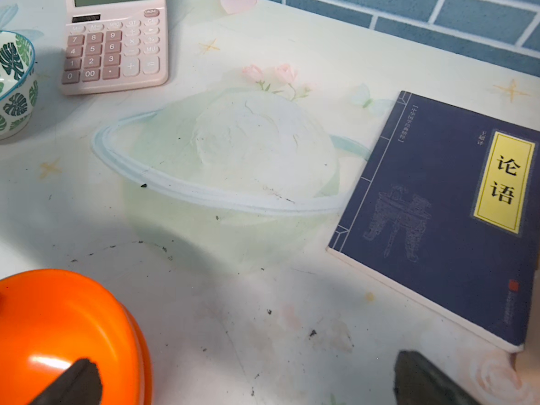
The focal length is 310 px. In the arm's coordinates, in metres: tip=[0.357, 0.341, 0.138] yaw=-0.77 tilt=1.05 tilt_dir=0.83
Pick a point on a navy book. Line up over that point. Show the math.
Navy book: at (441, 217)
Going straight down, the gripper lands at: (251, 391)
Error right in the picture ≈ 0.152 m
Error up in the picture ≈ 0.111 m
Picture right, in the arm's axes = (cos(yaw), sin(yaw)) = (cos(-0.77), sin(-0.77)) = (0.718, -0.696)
Picture up, in the arm's axes = (-sin(yaw), cos(yaw)) = (0.696, 0.718)
Move = error right × picture right + error up × picture up = 0.152 × (0.718, -0.696) + 0.111 × (0.696, 0.718) = (0.186, -0.026) m
New position = tip + move = (0.357, 0.341) + (0.186, -0.026) = (0.543, 0.315) m
Length of the move = √(0.186² + (-0.026)²) = 0.188 m
Lined up before the move (within 0.02 m)? 0.188 ≥ 0.02, so no
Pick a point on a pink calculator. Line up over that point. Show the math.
Pink calculator: at (116, 10)
Going straight down, the gripper lands at: (251, 391)
Error right in the picture ≈ -0.156 m
Error up in the picture ≈ 0.360 m
Picture right, in the arm's axes = (cos(yaw), sin(yaw)) = (cos(-0.77), sin(-0.77)) = (0.718, -0.696)
Picture up, in the arm's axes = (-sin(yaw), cos(yaw)) = (0.696, 0.718)
Move = error right × picture right + error up × picture up = -0.156 × (0.718, -0.696) + 0.360 × (0.696, 0.718) = (0.139, 0.367) m
New position = tip + move = (0.357, 0.341) + (0.139, 0.367) = (0.496, 0.708) m
Length of the move = √(0.139² + 0.367²) = 0.392 m
Lined up before the move (within 0.02 m)? 0.392 ≥ 0.02, so no
